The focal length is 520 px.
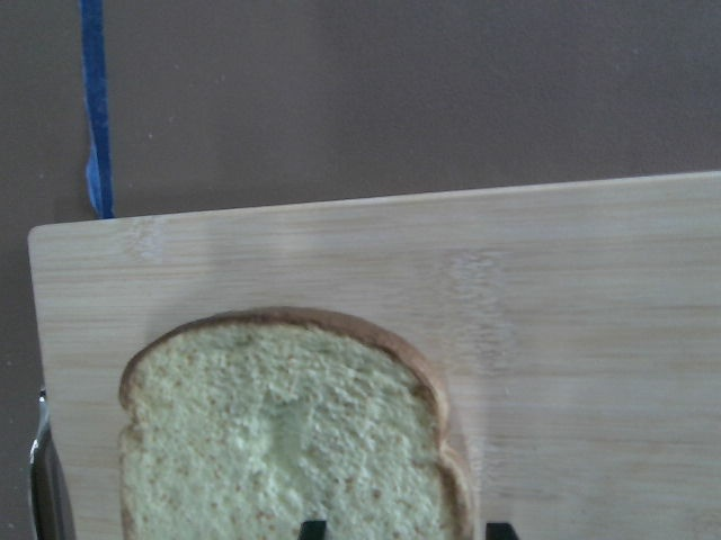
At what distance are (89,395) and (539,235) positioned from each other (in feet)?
0.551

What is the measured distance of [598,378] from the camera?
0.489ft

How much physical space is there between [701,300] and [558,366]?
41 mm

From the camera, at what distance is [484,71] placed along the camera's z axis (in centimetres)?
16.5

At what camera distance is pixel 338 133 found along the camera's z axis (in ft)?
0.585

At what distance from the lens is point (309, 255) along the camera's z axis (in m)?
0.168

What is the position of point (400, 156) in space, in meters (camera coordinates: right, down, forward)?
(0.013, -0.037, 0.174)

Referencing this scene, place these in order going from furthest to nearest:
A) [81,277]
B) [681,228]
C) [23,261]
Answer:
1. [23,261]
2. [81,277]
3. [681,228]

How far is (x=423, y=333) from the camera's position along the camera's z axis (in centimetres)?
16.0

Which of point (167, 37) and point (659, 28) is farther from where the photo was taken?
point (167, 37)

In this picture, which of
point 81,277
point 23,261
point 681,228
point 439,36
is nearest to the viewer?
point 681,228

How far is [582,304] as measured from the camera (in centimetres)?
14.8

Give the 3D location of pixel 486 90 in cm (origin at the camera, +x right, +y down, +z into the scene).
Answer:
(3.9, -5.7, 16.5)

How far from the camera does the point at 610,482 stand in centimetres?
15.1

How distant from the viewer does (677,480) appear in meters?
0.147

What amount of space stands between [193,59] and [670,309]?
0.579ft

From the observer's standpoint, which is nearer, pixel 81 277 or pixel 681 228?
pixel 681 228

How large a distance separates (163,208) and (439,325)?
0.114m

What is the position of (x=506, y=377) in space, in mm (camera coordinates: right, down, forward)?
(43, 33, 155)

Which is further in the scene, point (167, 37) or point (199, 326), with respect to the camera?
point (167, 37)

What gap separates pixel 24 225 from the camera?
0.214m

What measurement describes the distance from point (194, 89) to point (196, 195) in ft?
0.126
